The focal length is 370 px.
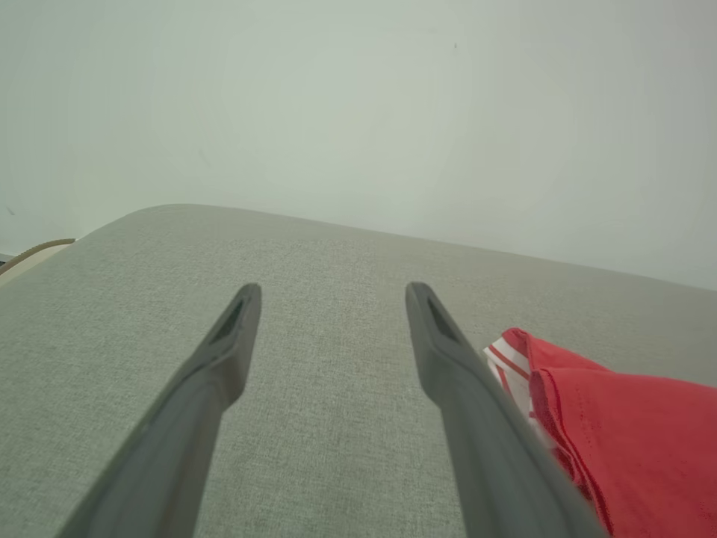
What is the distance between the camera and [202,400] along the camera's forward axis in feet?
0.229

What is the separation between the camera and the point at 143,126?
63.8cm

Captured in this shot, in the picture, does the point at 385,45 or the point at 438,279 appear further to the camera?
the point at 385,45

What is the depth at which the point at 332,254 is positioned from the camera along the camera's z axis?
1.304ft

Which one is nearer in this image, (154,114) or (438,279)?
(438,279)

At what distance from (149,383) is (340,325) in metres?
0.144

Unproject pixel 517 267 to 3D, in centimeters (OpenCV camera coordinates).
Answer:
(18.9, -0.2, 44.3)

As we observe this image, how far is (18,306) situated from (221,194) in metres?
0.450

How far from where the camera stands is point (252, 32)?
567 mm

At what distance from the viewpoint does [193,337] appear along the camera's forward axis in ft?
0.841

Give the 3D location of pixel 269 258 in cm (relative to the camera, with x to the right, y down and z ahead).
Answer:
(-9.3, -1.1, 37.2)

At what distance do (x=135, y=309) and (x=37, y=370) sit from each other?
0.255 ft

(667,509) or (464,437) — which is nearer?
(464,437)

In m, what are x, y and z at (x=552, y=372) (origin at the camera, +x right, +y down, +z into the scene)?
(0.112, 0.060, 0.214)

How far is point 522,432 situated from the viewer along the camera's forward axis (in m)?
0.067

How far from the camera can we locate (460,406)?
0.077 meters

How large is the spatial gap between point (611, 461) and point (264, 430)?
0.612 ft

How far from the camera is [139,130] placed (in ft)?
2.104

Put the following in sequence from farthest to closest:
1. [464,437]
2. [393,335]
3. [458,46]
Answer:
1. [458,46]
2. [393,335]
3. [464,437]

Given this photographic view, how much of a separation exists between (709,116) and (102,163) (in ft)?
3.452

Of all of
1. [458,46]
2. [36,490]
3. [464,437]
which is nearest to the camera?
[464,437]

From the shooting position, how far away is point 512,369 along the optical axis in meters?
0.253

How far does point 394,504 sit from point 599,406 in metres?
0.126
